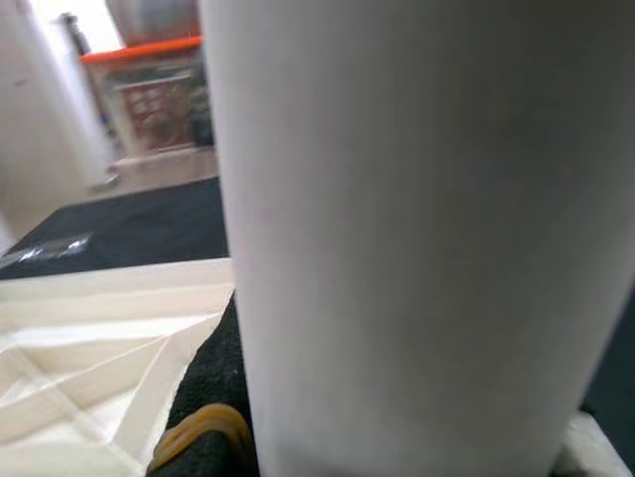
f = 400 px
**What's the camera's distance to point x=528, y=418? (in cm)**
Roughly 5.6 cm.

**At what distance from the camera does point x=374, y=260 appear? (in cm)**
Its depth is about 4.6 cm.

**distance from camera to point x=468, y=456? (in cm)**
Depth: 5.7 cm.

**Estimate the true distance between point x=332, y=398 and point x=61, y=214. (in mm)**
Estimated: 700 mm.

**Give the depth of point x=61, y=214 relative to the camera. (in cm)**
Somewhere near 62.5 cm.

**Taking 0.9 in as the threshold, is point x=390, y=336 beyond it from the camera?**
Yep

